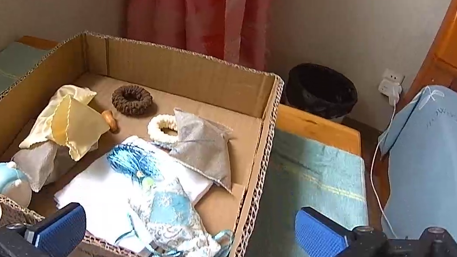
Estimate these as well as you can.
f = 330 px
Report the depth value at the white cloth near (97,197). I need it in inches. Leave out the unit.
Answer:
10.7
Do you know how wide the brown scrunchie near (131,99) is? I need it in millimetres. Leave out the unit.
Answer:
47
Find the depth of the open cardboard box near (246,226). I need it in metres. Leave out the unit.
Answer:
0.209
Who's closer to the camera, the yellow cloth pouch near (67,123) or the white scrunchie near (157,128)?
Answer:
yellow cloth pouch
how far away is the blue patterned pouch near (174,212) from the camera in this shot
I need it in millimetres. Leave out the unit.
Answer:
245
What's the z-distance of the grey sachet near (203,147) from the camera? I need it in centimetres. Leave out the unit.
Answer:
29.6
